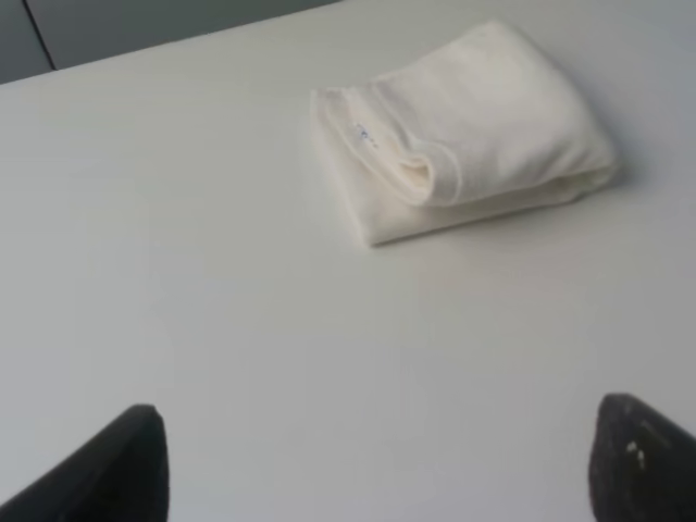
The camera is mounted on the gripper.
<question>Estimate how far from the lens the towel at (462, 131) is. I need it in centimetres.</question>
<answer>The distance between the lens and the towel at (462, 131) is 50.0 cm.</answer>
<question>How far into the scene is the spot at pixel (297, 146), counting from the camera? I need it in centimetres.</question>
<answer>The camera sees the spot at pixel (297, 146) at a depth of 54.4 cm.</answer>
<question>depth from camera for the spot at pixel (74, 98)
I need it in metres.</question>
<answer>The spot at pixel (74, 98) sits 0.580 m from the camera.</answer>
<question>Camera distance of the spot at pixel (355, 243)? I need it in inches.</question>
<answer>Seen from the camera, the spot at pixel (355, 243) lies at a depth of 18.9 in.</answer>
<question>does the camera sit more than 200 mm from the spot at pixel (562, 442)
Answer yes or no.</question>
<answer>yes</answer>
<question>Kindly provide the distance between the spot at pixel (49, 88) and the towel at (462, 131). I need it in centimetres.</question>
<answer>From the spot at pixel (49, 88) to the towel at (462, 131) it is 36.6 cm.</answer>
